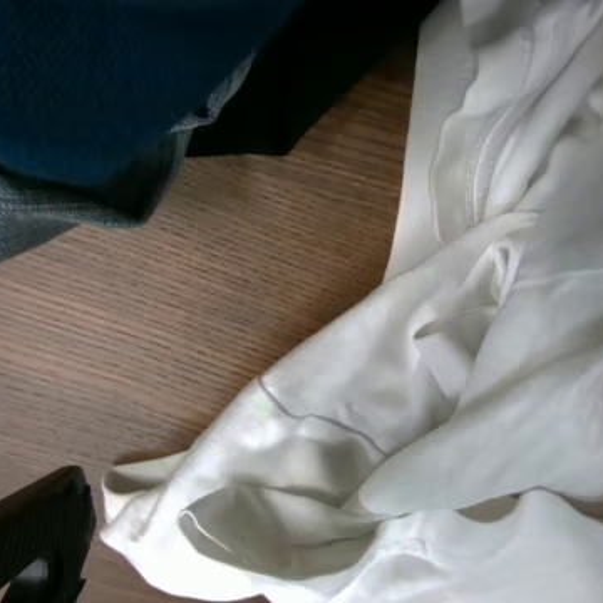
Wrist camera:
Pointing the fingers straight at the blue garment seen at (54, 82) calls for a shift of 1.8 inches left and 2.6 inches up.
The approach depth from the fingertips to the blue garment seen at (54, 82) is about 0.6 inches.
